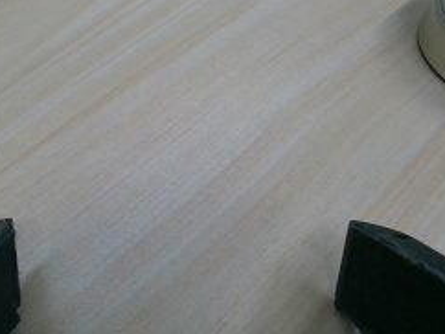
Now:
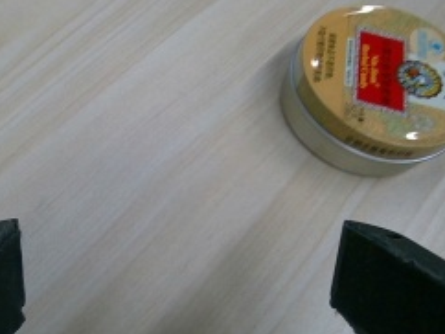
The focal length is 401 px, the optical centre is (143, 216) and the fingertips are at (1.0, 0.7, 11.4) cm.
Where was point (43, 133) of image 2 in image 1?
[150, 69]
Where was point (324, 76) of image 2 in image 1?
out of view
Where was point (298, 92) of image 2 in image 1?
out of view
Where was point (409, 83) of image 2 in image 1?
out of view
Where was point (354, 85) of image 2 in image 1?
out of view
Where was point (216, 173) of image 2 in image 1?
[350, 114]
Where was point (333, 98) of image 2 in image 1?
out of view
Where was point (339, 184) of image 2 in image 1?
out of view
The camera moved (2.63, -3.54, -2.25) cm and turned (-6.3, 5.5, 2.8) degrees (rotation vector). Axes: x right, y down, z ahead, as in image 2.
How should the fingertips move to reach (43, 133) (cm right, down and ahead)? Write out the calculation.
Same point in image 1: (150, 69)
Lens distortion: small
Without the rotation = (150, 69) rotated by (6.3, -5.5, -2.8) degrees = (102, 17)
Shift in y = 17 − 133 = -116 px
Pixels from centre = 17 − 216 = -199 px
Depth = (focal length × move down − pixels from centre × move ahead) / shift = (401 × (-3.54) − (-199) × (-2.25)) / (-116) = (-1419.54 − 447.75) / (-116) = -1867.29 / (-116) = 16.1 cm
Right of the camera = (x − centre x) × depth / focal length = (43 − 143) × 16.1 / 401 = -4.0 cm
Down from the camera = (y − centre y) × depth / focal length = (133 − 216) × 16.1 / 401 = -3.3 cm
Offset = (right, down, depth) − fingertips = (-4.0, -3.3, 16.1) − (1.0, 0.7, 11.4) = (-5.0, -4.0, 4.7) cm
Would closing now pinch that exact spot? no
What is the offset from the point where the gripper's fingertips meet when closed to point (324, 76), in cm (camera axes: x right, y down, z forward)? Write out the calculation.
Same point in image 1: out of view, so can't triangulate
Estimated depth ≈ 15.0 cm
Right of the camera = (x − centre x) × depth / focal length = (324 − 143) × 15.0 / 401 = 6.8 cm
Down from the camera = (y − centre y) × depth / focal length = (76 − 216) × 15.0 / 401 = -5.2 cm
Offset = (right, down, depth) − fingertips = (6.8, -5.2, 15.0) − (1.0, 0.7, 11.4) = (5.8, -5.9, 3.6) cm
Would closing now pinch that exact spot? no
